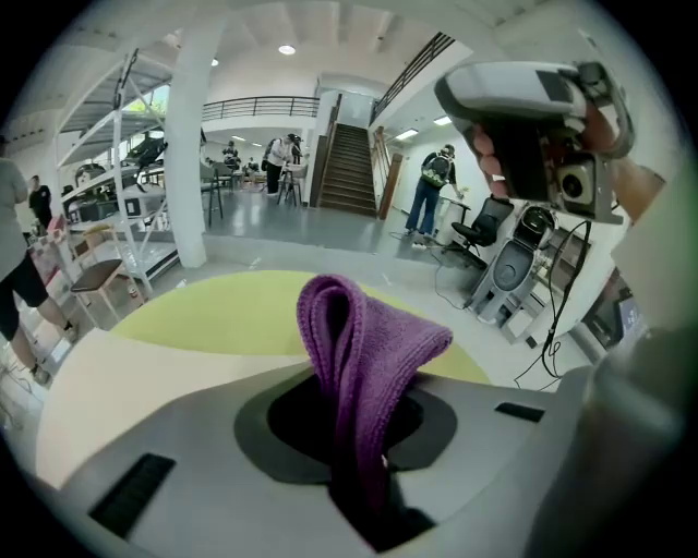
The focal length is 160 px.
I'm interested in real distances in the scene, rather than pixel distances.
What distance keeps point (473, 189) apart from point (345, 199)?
8.093ft

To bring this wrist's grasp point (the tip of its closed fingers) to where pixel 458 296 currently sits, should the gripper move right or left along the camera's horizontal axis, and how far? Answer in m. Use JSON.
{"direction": "right", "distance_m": 1.365}

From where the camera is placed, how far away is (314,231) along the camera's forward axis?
1.795 meters

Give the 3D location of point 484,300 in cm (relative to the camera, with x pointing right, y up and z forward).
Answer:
(156.6, -23.5, 150.4)

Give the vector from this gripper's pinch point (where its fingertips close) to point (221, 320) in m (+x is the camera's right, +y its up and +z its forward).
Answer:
(-0.183, -0.006, 0.089)

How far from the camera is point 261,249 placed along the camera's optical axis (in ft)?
4.724

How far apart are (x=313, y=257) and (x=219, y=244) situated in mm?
952

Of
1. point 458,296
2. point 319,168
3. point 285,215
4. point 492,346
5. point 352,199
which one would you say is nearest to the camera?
point 492,346

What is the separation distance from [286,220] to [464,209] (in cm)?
255.0

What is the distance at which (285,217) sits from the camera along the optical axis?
81.42 inches

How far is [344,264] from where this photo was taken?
159.4cm

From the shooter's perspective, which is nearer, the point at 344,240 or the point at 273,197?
the point at 344,240

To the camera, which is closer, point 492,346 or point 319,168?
point 492,346

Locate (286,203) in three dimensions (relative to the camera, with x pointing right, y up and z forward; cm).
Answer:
(-109.9, 143.8, 284.5)

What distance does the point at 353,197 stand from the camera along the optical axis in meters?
3.197

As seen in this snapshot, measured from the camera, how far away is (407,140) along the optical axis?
4.257 metres

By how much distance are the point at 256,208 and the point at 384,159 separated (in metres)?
2.964

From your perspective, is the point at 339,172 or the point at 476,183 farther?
the point at 339,172

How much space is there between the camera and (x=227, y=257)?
1451 mm

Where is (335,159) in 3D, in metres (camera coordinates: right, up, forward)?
(-0.237, 3.079, 3.670)

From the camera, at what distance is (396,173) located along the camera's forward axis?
2.651 m

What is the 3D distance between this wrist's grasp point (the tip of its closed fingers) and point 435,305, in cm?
169.1

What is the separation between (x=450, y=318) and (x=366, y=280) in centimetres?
91.9

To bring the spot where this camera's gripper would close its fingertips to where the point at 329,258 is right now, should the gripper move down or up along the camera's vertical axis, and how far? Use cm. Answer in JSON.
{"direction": "up", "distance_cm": 24.9}

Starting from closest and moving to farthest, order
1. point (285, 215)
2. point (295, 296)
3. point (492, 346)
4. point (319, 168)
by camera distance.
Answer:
1. point (295, 296)
2. point (492, 346)
3. point (285, 215)
4. point (319, 168)

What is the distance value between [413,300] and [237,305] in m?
1.571

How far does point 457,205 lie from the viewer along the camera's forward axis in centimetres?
208.6
